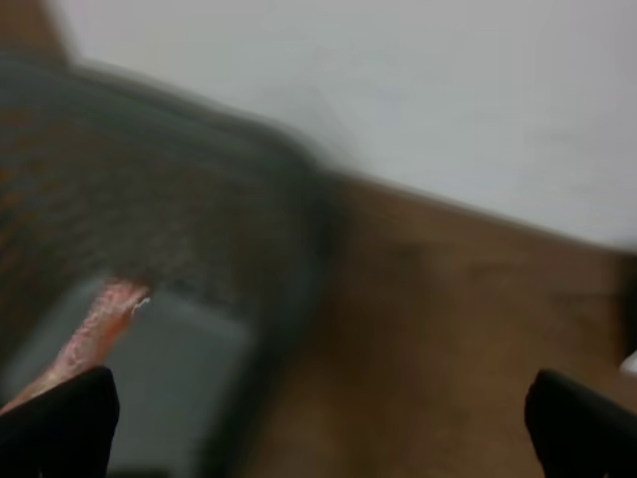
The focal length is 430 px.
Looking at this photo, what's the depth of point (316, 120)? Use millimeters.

557 mm

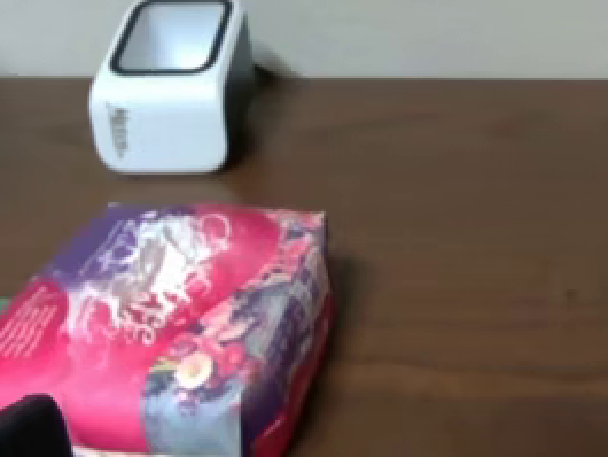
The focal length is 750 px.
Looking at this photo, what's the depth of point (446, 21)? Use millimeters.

567 mm

